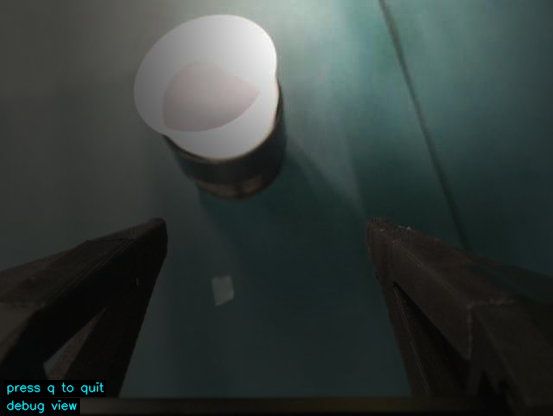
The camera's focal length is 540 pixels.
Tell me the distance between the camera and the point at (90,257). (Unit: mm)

Around 87 mm

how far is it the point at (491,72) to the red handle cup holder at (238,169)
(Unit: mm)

Around 198 mm

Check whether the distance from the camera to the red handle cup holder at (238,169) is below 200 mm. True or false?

False

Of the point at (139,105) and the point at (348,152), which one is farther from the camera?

The point at (348,152)

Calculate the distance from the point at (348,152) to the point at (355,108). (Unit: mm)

Around 34 mm

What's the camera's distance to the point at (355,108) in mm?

Around 372 mm

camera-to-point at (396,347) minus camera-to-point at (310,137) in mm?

Around -49 mm

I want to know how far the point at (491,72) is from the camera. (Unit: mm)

Around 376 mm

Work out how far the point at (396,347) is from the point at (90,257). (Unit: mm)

Around 257 mm

